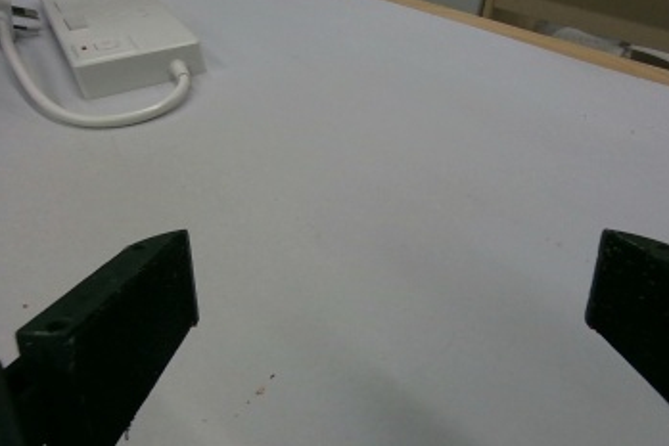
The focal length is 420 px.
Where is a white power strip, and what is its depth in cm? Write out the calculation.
Location: (123, 37)
Opposite edges: (60, 44), (174, 18)
Span in pixels = sqrt((174 - 60)^2 + (44 - 18)^2) = 117 px
Real span: about 8.3 cm
Distance = focal length * real span / span in pixels = 420 * 8.3 / 117 = 29.8 cm
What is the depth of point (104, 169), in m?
0.23
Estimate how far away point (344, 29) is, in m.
0.39
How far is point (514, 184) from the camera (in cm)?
23.4
